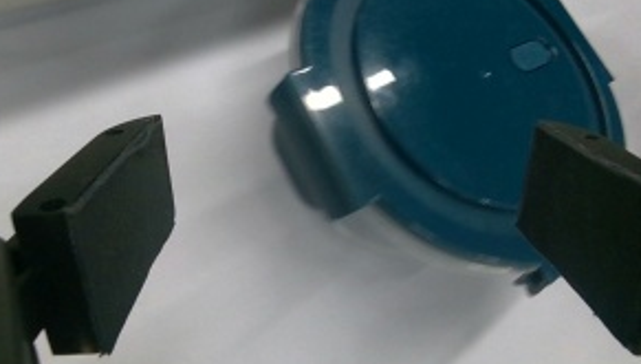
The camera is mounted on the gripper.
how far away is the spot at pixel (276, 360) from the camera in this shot About 188 mm.
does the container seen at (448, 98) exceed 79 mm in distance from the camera Yes.
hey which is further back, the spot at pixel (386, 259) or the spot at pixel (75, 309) The spot at pixel (386, 259).
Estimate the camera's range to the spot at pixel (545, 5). About 214 mm.
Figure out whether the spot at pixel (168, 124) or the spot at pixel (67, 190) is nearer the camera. The spot at pixel (67, 190).
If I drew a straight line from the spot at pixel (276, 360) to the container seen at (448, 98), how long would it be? About 119 mm.
